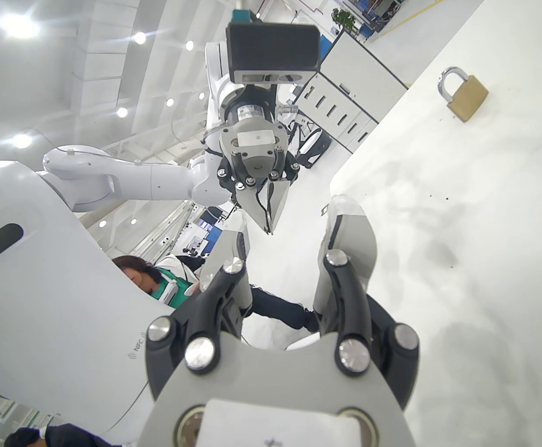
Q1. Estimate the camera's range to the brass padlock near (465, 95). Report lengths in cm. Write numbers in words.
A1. twenty-three centimetres

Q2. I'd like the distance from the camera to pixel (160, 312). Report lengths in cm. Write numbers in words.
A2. thirty-nine centimetres

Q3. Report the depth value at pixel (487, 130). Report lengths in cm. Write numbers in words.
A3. twenty-one centimetres

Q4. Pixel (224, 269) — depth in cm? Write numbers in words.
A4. nine centimetres

